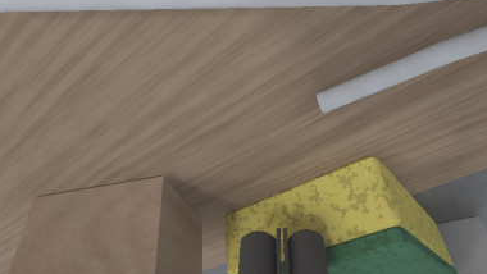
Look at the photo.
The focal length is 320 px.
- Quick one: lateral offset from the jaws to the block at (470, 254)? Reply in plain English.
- The TCP must translate sideways to align with the block at (470, 254), by 11.0 cm to the right.
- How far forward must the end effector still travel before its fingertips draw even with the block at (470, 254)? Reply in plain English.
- Depth-wise, along the approach, the block at (470, 254) lies in front of the fingers by 3.7 cm.
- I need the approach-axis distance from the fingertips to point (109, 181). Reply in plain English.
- Only counting the approach direction, point (109, 181) is forward of the fingertip plane by 1.2 cm.
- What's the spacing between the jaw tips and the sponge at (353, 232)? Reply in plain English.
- The distance separating the sponge at (353, 232) from the fingertips is 2.4 cm.
